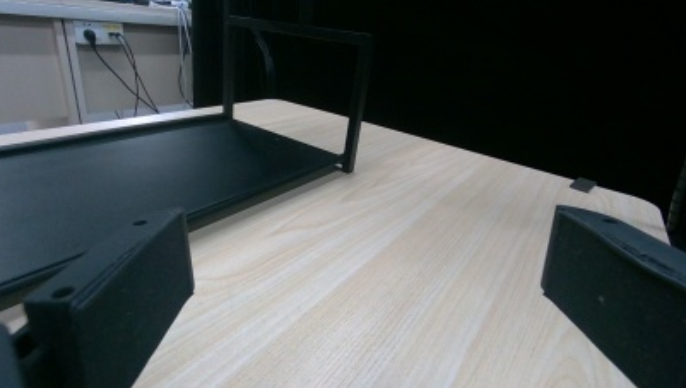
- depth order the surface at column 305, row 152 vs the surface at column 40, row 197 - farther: the surface at column 305, row 152
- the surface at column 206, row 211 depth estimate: 10.0 inches
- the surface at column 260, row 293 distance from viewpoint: 8.0 inches
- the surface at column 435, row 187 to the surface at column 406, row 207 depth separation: 2.0 inches
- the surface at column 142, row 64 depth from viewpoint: 59.9 inches
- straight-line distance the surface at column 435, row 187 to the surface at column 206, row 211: 8.9 inches
